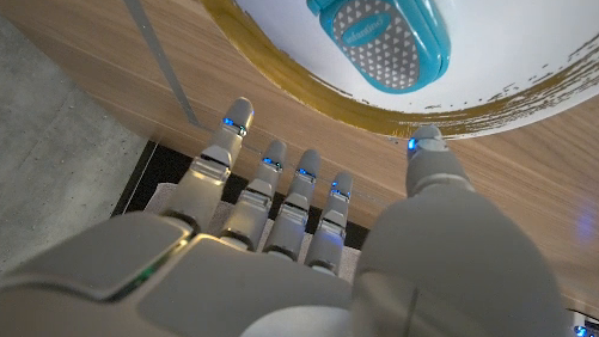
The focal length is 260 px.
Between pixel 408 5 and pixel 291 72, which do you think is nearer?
pixel 408 5

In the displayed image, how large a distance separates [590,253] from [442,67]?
1.366 feet

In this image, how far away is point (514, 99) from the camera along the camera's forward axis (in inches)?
6.68

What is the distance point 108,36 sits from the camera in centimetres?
33.5

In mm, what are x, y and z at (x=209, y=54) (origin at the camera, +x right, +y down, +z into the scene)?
(-87, -104, 284)

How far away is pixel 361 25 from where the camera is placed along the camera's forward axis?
0.462 feet

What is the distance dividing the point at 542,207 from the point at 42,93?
29.33 inches

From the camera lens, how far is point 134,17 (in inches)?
11.05

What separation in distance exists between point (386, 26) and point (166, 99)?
1.266 ft

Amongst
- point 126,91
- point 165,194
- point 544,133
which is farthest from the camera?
point 165,194

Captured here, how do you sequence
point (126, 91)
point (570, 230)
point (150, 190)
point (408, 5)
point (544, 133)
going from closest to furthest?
point (408, 5)
point (544, 133)
point (570, 230)
point (126, 91)
point (150, 190)

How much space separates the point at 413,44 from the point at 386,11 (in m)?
0.02

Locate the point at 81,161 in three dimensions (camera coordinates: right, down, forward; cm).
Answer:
(-45.9, -0.9, 62.0)

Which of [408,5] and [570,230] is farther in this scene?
[570,230]

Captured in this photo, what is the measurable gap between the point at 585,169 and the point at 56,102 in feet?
2.44

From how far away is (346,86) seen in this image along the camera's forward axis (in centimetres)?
23.7

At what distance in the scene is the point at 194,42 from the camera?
27.7cm

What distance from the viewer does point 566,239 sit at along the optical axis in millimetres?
327

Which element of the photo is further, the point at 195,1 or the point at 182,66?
the point at 182,66

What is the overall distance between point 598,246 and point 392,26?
1.380 feet

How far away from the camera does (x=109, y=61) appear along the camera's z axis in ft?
1.29

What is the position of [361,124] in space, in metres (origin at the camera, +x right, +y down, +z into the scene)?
(0.061, -0.038, 0.253)

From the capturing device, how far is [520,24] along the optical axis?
0.14 meters
